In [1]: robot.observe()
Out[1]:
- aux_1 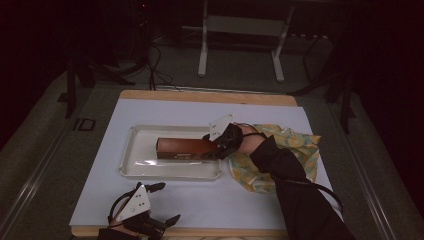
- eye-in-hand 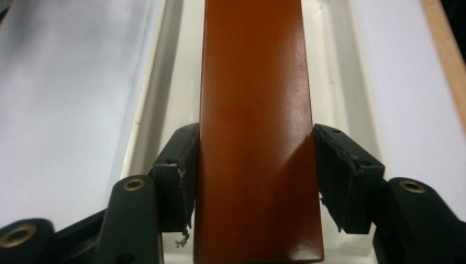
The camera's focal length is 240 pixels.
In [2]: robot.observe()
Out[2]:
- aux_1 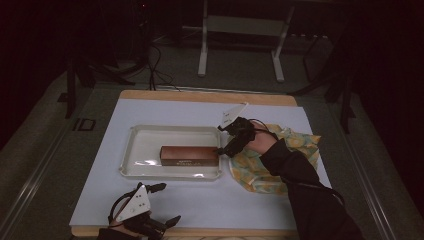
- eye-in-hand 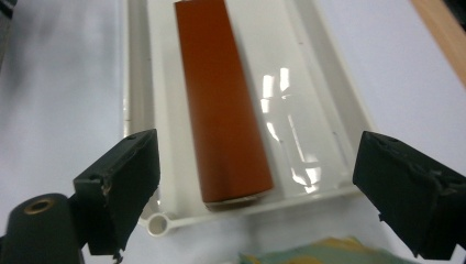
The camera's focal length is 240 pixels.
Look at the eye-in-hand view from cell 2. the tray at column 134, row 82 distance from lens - 22.9cm
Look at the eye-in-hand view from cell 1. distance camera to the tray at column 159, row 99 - 21.2cm
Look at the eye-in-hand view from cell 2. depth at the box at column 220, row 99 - 18.3cm
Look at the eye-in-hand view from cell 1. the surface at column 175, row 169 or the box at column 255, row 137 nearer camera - The surface at column 175, row 169
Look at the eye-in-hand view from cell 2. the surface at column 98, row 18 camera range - 27.8cm
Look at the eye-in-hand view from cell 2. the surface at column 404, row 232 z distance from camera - 7.0cm
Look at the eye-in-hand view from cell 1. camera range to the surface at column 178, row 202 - 7.2cm
